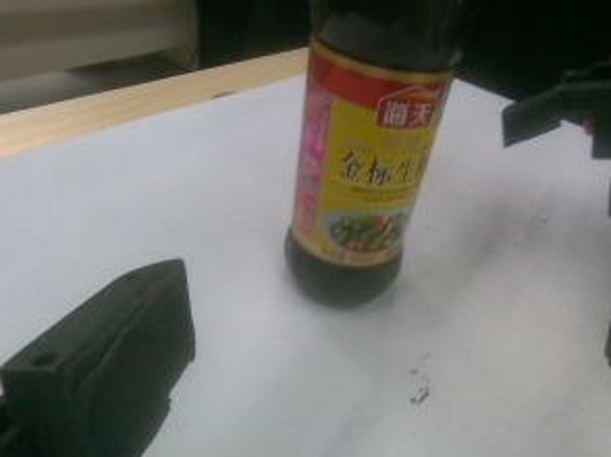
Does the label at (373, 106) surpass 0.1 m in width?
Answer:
No
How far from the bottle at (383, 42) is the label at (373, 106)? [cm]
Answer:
2 cm
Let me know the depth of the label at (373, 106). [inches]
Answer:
7 in
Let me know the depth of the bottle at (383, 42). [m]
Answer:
0.16 m
